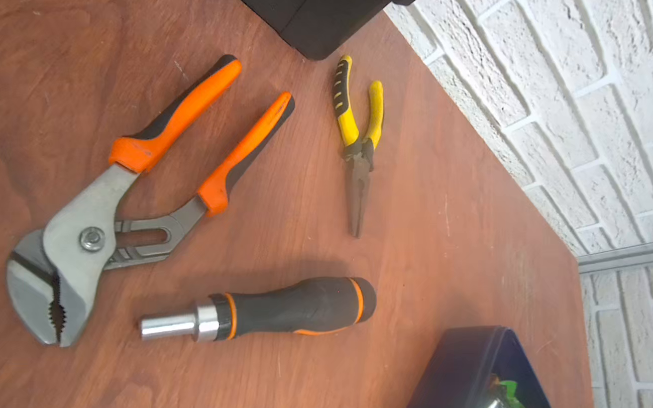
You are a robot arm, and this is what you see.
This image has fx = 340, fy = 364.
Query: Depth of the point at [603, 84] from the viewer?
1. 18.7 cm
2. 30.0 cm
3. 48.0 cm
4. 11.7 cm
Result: 3
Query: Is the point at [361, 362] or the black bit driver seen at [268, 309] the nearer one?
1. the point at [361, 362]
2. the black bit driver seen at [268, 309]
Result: 2
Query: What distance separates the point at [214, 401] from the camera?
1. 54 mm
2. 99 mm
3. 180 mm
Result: 3
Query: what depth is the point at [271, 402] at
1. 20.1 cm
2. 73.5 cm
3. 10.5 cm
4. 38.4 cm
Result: 1
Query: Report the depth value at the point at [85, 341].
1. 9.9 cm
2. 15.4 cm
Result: 2
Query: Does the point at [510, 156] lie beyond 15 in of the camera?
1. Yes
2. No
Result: 1
